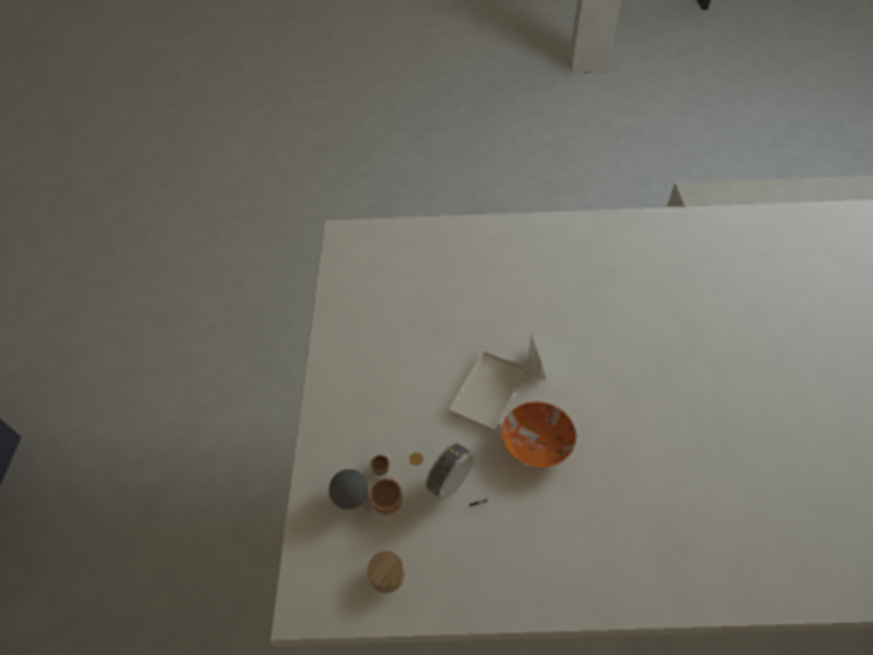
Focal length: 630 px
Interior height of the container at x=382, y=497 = 2 centimetres
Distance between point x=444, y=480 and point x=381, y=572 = 16 centimetres
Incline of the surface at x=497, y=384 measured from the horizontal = 0 deg
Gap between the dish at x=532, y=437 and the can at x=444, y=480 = 6 centimetres
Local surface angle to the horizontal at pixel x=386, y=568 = 0 deg
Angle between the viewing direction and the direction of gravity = 38 deg
